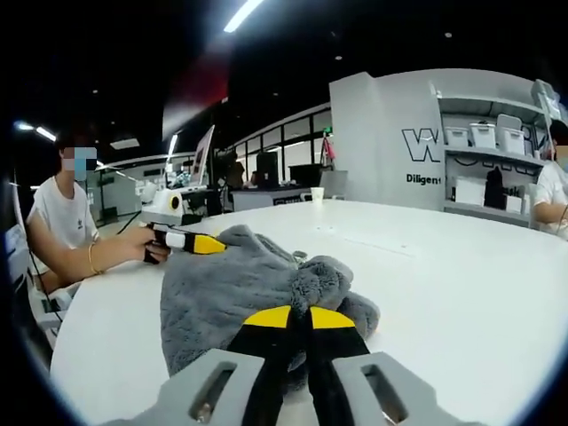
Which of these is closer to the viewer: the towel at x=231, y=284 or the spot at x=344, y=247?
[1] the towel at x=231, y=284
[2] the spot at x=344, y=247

1

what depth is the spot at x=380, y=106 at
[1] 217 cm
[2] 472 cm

1

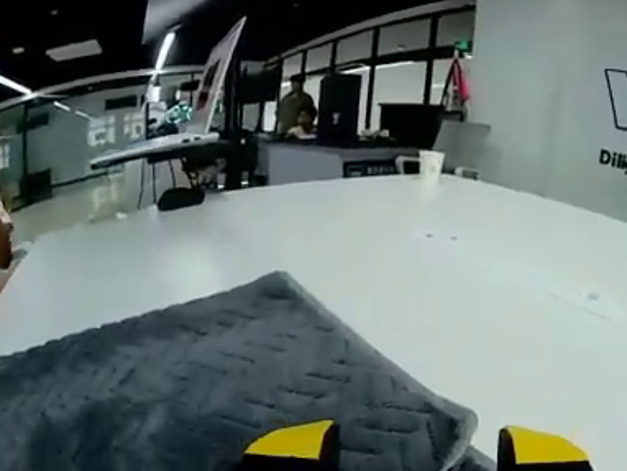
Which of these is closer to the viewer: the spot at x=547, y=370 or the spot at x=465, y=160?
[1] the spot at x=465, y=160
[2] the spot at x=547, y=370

2

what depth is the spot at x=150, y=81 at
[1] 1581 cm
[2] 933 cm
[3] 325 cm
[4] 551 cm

4

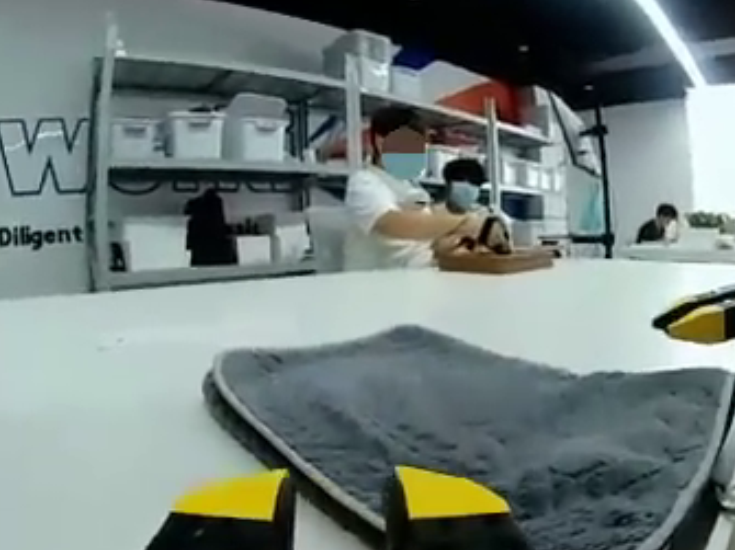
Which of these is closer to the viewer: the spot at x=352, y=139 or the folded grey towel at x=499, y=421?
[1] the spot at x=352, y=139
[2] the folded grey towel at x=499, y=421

2

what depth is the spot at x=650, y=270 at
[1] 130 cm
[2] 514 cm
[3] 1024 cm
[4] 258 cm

1

